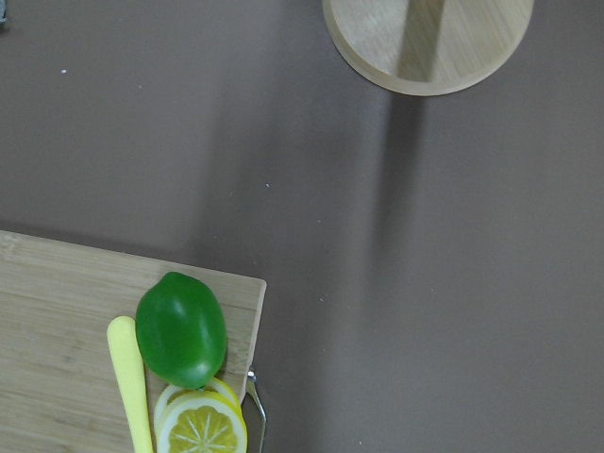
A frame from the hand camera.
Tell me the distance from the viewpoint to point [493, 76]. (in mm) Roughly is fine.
Roughly 316 mm from the viewpoint.
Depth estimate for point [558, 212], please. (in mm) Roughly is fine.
307 mm from the camera.
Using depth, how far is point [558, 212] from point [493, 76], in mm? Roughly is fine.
Around 108 mm, point to point.
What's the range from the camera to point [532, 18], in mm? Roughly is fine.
I'd estimate 318 mm.
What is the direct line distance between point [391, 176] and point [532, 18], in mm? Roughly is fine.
I'd say 156 mm.
